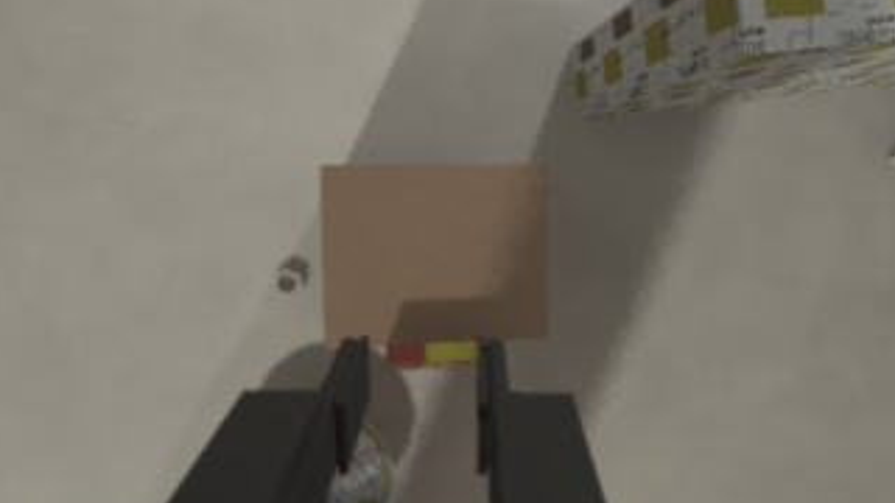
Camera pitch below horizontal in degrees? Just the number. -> 82
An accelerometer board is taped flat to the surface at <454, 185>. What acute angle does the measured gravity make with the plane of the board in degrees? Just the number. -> 90
